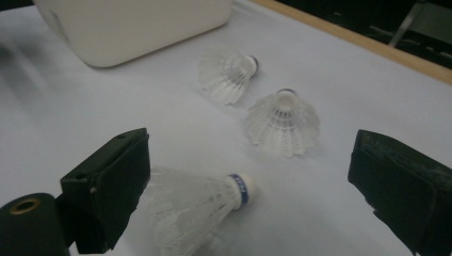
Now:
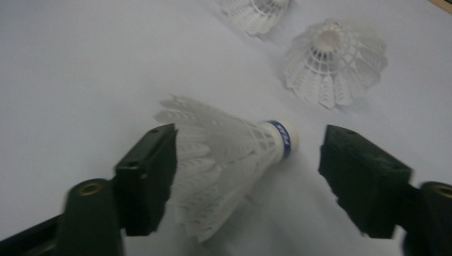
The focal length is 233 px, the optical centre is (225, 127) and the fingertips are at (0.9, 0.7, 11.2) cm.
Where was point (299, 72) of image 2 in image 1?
[263, 130]
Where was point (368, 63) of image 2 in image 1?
[311, 120]
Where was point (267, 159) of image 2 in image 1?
[227, 205]
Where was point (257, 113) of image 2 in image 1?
[229, 167]
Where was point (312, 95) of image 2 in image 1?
[275, 148]
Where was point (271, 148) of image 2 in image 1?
[230, 196]
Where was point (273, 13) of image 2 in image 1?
[242, 84]
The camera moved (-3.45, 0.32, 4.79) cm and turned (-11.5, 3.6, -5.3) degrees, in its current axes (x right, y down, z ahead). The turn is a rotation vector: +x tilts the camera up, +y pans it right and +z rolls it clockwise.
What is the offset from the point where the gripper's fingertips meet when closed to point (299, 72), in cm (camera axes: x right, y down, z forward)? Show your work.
Same point in image 1: (263, 130)
Lens distortion: small
Corrected for the turn = (263, 130) rotated by (11.5, -3.6, 5.3) degrees = (250, 86)
Shift in x = 250 - 299 = -49 px
Pixels from centre = 250 - 225 = 25 px
Depth = (focal length · move right - pixels from centre · move ahead) / shift = (233 · (-3.45) - 25 · 4.79) / (-49) = (-803.85 - 119.75) / (-49) = -923.6 / (-49) = 18.8 cm
Right of the camera = (x - centre x) · depth / focal length = (299 - 225) · 18.8 / 233 = 6.0 cm
Down from the camera = (y - centre y) · depth / focal length = (72 - 127) · 18.8 / 233 = -4.4 cm
Offset = (right, down, depth) - fingertips = (6.0, -4.4, 18.8) - (0.9, 0.7, 11.2) = (5.1, -5.1, 7.6) cm
Would the fingertips close on that exact spot? no
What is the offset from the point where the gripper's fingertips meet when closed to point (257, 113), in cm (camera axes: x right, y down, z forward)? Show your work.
Same point in image 1: (229, 167)
Lens distortion: small
Corrected for the turn = (229, 167) rotated by (11.5, -3.6, 5.3) degrees = (213, 119)
Shift in x = 213 - 257 = -44 px
Pixels from centre = 213 - 225 = -12 px
Depth = (focal length · move right - pixels from centre · move ahead) / shift = (233 · (-3.45) - (-12) · 4.79) / (-44) = (-803.85 - (-57.48)) / (-44) = -746.37 / (-44) = 17.0 cm
Right of the camera = (x - centre x) · depth / focal length = (257 - 225) · 17.0 / 233 = 2.3 cm
Down from the camera = (y - centre y) · depth / focal length = (113 - 127) · 17.0 / 233 = -1.0 cm
Offset = (right, down, depth) - fingertips = (2.3, -1.0, 17.0) - (0.9, 0.7, 11.2) = (1.4, -1.7, 5.8) cm
Would the fingertips close on that exact spot? no
